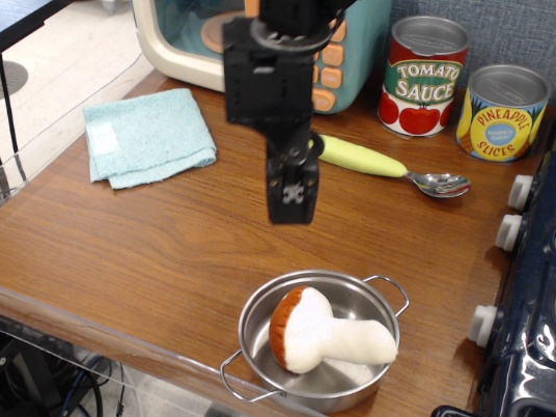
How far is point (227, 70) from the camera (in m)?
0.319
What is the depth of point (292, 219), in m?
0.371
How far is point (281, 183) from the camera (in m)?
0.339
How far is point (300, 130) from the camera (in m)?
0.333
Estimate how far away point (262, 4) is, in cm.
30.7
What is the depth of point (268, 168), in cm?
33.5
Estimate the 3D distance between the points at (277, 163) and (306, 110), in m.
0.033
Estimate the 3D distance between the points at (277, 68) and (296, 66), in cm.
1.0
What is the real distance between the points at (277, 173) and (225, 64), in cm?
6.1
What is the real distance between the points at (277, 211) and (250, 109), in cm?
6.2
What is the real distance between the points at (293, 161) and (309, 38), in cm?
6.0
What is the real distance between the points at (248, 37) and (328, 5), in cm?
4.3
